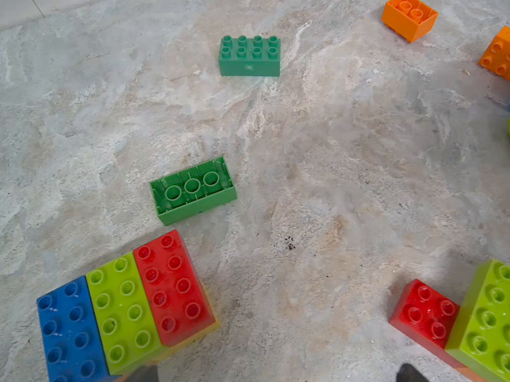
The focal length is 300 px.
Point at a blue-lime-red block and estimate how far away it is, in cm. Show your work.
Pixel: (77, 367)
Edges: (44, 350), (98, 333)
Size in the image = √((98 - 44)² + (350 - 333)²) = 57 px
Actual size ≈ 3.1 cm
Depth = focal length · actual size / size in the image = 300 · 3.1 / 57 = 16.3 cm
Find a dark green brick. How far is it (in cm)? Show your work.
Pixel: (247, 56)
Edges: (219, 55), (280, 56)
Size in the image = √((280 - 219)² + (56 - 55)²) = 61 px
Actual size ≈ 6.0 cm
Depth = focal length · actual size / size in the image = 300 · 6.0 / 61 = 29.5 cm
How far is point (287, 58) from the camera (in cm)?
32.5
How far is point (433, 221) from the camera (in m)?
0.243
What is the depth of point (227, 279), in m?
0.227
